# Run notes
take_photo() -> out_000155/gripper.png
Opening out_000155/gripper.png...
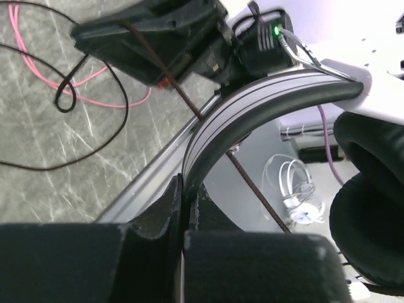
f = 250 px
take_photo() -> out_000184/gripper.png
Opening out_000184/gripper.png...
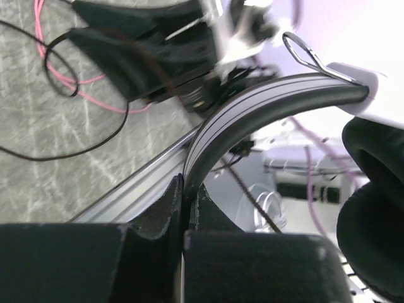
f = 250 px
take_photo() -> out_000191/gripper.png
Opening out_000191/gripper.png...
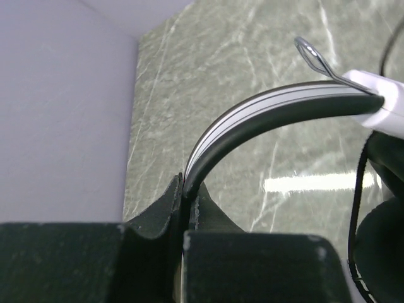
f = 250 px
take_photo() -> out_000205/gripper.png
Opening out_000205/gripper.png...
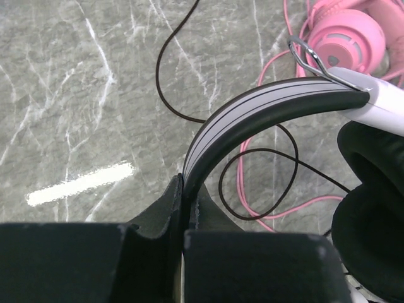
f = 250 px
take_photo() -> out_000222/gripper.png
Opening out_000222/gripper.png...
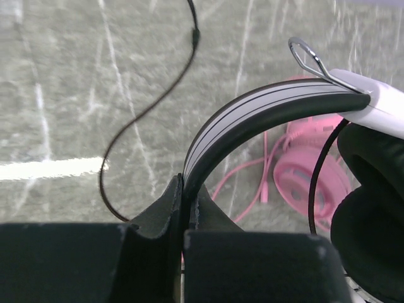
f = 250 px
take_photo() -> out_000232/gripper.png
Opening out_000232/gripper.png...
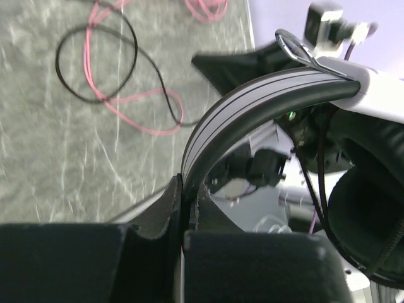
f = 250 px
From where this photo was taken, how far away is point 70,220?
~36.3 centimeters
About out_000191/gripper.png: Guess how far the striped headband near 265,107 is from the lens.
~10.1 centimeters
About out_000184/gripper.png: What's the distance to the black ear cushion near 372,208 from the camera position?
~16.9 centimeters
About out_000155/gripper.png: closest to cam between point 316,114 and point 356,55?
Point 356,55
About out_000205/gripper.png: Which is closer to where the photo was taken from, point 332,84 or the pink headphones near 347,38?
Point 332,84
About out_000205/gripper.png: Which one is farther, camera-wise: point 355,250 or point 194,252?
Point 355,250
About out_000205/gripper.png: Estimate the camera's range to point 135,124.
~34.5 centimeters
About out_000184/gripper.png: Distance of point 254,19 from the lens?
~22.2 centimeters
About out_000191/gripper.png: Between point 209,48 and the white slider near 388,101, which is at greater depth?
Point 209,48
